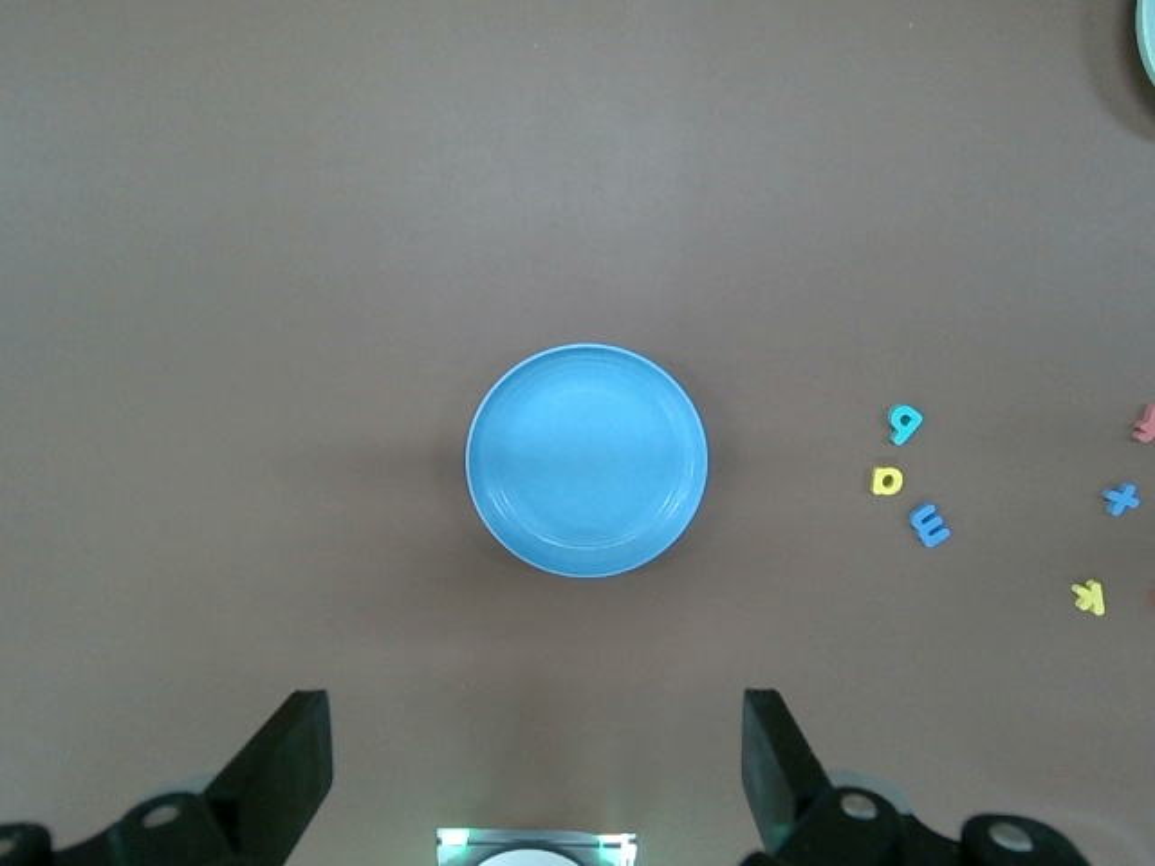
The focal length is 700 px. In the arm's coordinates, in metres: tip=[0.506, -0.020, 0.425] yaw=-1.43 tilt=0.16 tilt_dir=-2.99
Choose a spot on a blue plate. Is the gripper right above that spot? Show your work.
Blue plate: pixel (587, 441)
Spot straight below the gripper: (568, 388)
Gap right in the image ~ 0.015 m
Gap up in the image ~ -0.046 m
Image right, in the arm's axes = (cos(yaw), sin(yaw)) = (cos(-1.43), sin(-1.43)) = (0.140, -0.990)
Image up, in the arm's axes = (-sin(yaw), cos(yaw)) = (0.990, 0.140)
Move = gap right * image right + gap up * image up = 0.015 * (0.140, -0.990) + (-0.046) * (0.990, 0.140) = (-0.043, -0.021) m
Target = tip + move = (0.506, -0.020) + (-0.043, -0.021) = (0.463, -0.041) m
Distance to move = sqrt((-0.043)**2 + (-0.021)**2) = 0.048 m
Lined up (within 0.02 m)? 0.048 >= 0.02, so no
